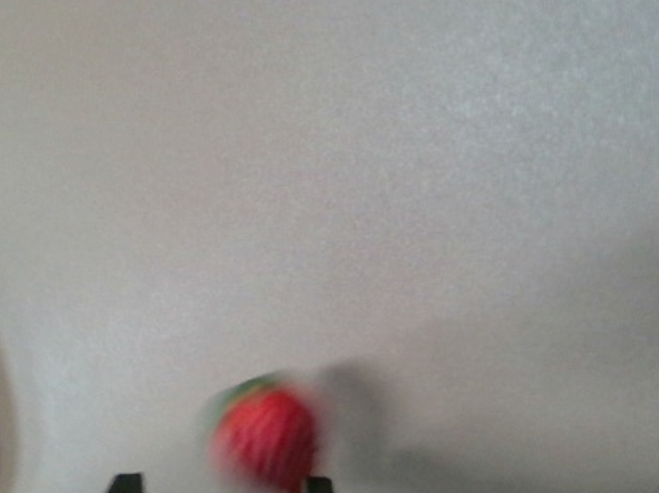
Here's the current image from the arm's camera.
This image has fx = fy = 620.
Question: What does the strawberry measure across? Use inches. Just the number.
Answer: 1.2

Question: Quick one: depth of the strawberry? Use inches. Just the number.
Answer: 6.8

